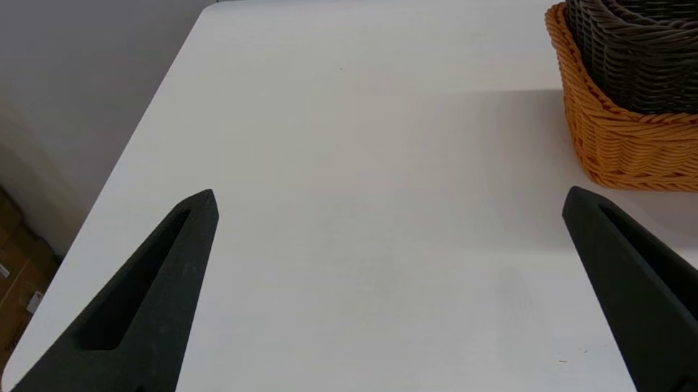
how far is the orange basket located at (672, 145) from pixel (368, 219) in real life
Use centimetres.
23.3
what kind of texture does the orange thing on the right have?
a woven wicker texture
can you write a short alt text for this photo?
two dark gripper jaws over a mostly bare white table, with nested baskets at the right edge.
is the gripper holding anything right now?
no, there's nothing between its jaws.
